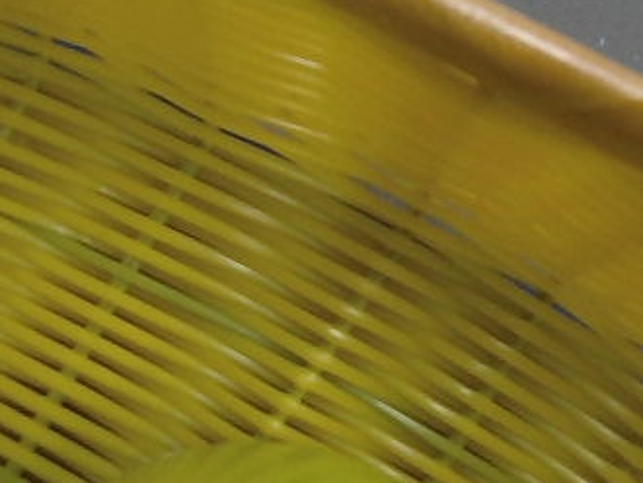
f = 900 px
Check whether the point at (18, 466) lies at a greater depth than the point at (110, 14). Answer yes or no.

Yes

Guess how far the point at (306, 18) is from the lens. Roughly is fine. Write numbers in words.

Five inches

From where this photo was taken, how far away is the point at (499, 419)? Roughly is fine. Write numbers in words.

Seven inches

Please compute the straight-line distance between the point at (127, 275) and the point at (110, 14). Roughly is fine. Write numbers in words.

Two inches

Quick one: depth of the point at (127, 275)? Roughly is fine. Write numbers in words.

Seven inches

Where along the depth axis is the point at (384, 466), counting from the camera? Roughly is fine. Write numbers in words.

Seven inches

